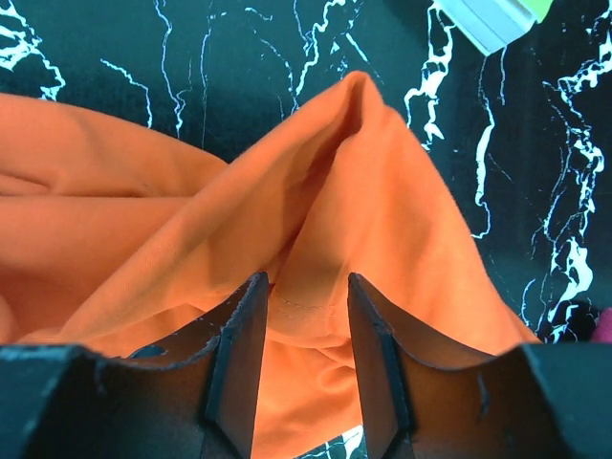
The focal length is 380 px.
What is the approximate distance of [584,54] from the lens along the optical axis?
24.5 cm

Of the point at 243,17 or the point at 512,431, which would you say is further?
the point at 243,17

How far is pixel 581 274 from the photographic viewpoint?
0.838 feet

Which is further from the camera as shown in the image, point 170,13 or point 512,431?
point 170,13

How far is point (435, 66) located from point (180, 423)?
0.216 m

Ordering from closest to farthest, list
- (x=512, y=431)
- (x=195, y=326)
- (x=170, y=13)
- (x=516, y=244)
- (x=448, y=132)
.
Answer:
(x=512, y=431) < (x=195, y=326) < (x=170, y=13) < (x=448, y=132) < (x=516, y=244)

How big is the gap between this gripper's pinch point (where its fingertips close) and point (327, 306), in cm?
1.8

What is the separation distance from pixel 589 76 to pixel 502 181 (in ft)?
0.331

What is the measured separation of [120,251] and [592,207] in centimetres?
29.1

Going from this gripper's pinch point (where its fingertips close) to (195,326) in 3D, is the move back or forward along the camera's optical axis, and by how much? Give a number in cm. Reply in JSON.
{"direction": "back", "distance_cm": 5.7}

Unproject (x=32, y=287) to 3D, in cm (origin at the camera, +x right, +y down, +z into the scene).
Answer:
(-10.7, 2.1, 14.3)

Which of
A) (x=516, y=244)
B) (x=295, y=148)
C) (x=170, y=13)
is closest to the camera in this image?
(x=295, y=148)

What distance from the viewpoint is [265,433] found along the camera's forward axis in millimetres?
184

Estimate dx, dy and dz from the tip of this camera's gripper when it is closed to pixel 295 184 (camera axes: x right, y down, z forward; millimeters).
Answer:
(-4, -39, 3)

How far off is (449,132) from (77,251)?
0.642 ft

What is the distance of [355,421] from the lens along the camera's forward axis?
0.195 meters

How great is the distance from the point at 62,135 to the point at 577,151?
0.966 ft

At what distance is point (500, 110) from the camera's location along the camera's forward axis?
226 mm

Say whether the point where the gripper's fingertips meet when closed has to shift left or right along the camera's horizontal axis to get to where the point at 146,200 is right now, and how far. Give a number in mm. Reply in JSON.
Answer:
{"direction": "left", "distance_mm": 64}

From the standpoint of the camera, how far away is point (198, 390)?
0.199 ft

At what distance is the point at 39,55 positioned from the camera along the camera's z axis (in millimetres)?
151

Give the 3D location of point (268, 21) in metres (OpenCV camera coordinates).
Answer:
(-0.020, -0.102, 0.179)

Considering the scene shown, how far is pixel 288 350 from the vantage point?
0.182 meters

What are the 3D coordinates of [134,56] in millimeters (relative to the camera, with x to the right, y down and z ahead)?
(-77, -77, 162)

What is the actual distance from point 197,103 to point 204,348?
0.427 feet

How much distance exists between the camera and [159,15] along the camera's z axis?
6.47 inches
